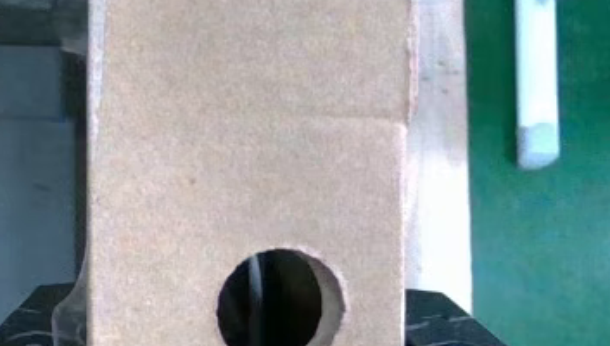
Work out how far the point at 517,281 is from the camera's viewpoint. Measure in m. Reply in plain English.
From the viewpoint of this photo, the point at 517,281 is 1.261 m away.
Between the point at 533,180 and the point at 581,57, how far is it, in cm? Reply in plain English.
A string stretched from the point at 581,57 to the point at 533,180 would measure 20.3 cm.
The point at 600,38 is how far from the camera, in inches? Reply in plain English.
The point at 600,38 has a depth from the camera of 50.4 in.
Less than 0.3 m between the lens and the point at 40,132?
Nope
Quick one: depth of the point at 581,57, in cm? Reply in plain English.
In this image, the depth of the point at 581,57 is roughly 127.2 cm.
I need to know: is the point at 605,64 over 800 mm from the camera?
Yep
